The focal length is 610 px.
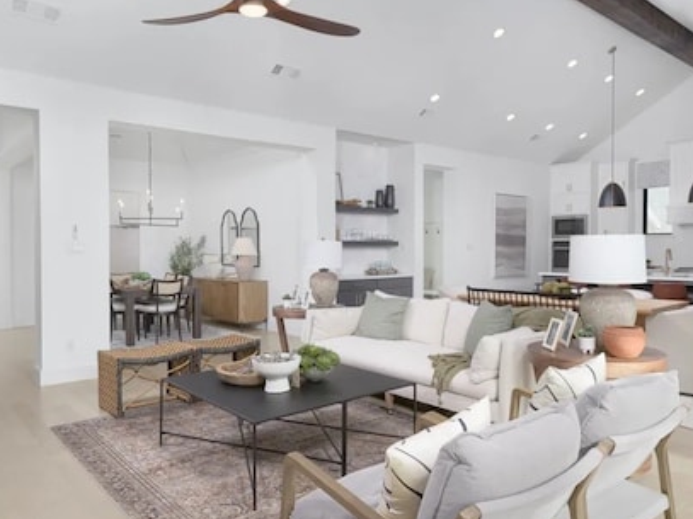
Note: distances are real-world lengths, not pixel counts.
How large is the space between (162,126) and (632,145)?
7.79 meters

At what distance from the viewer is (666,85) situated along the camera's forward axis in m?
9.65

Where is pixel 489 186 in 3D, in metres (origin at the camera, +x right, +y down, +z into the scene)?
(2.34, -1.19, 10.07)

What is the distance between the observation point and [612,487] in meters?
2.51

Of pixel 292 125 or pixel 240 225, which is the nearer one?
pixel 292 125

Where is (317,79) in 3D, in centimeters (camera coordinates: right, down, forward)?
(-31, -195, 667)

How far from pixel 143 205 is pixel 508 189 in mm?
6102

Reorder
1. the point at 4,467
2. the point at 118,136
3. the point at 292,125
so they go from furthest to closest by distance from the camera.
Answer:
the point at 118,136 → the point at 292,125 → the point at 4,467

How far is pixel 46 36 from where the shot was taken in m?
5.01

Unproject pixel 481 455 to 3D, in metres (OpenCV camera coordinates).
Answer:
(0.35, 0.51, 1.57)

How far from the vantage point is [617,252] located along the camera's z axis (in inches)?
134

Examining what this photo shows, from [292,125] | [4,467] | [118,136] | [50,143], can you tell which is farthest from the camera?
[118,136]

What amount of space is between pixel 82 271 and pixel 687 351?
17.8 ft

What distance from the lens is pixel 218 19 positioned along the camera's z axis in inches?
212

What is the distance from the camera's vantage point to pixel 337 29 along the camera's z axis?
370 centimetres

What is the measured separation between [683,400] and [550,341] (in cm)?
201

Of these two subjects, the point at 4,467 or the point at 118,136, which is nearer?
the point at 4,467

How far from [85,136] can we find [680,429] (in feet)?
18.1

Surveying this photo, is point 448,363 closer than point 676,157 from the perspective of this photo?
Yes

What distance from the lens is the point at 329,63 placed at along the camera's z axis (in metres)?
6.46

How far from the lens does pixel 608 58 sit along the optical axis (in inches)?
322

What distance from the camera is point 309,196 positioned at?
25.9ft

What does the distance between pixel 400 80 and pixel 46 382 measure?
16.1ft
